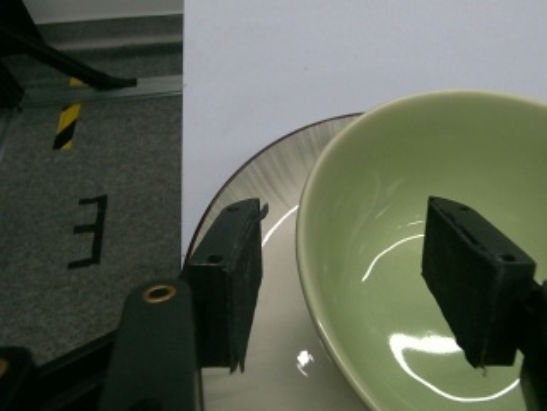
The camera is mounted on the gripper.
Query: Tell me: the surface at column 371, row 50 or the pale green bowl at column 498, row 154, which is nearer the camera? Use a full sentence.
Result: Of the surface at column 371, row 50 and the pale green bowl at column 498, row 154, nearest the camera position is the pale green bowl at column 498, row 154.
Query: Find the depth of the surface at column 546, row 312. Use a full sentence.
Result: The camera is separated from the surface at column 546, row 312 by 6 centimetres.
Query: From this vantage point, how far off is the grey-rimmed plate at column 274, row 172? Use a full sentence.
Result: The depth of the grey-rimmed plate at column 274, row 172 is 18 centimetres.
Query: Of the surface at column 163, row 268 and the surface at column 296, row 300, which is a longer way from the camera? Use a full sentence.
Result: Looking at the surface at column 163, row 268 and the surface at column 296, row 300, the one further back is the surface at column 163, row 268.
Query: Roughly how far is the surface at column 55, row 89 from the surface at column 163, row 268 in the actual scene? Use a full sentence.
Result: The surface at column 55, row 89 and the surface at column 163, row 268 sit about 76 centimetres from each other.
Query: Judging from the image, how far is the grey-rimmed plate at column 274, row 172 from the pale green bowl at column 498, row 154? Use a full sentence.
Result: Going straight from the grey-rimmed plate at column 274, row 172 to the pale green bowl at column 498, row 154 covers 9 centimetres.
